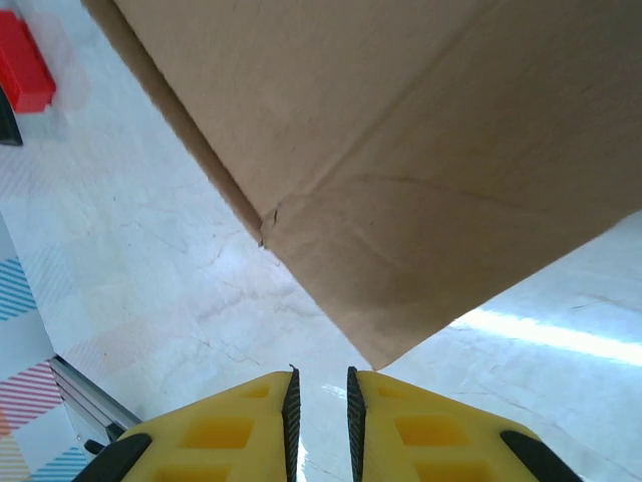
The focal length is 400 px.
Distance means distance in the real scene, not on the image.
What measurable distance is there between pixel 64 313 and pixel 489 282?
20.81 inches

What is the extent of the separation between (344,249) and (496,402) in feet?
0.31

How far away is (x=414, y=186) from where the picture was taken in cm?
8.8

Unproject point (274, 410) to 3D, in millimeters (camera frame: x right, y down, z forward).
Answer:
(-7, 30, 69)

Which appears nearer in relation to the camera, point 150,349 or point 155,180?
point 155,180

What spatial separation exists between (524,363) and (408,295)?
6.8 centimetres

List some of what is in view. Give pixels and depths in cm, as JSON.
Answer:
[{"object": "paper box", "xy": [451, 151], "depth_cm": 8.2}]

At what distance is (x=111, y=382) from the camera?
445 mm

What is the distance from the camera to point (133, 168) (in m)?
0.26

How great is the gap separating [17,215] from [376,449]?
554 mm

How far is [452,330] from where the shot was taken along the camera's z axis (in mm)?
148

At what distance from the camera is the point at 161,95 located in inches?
4.71

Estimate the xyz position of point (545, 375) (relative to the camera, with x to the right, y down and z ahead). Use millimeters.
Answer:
(77, 45, 131)

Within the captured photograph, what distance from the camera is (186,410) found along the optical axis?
0.230 feet

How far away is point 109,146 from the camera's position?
269 mm

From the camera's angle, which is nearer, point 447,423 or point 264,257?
point 447,423

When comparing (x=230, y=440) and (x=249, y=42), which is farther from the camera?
(x=249, y=42)

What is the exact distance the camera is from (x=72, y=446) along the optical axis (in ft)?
2.23
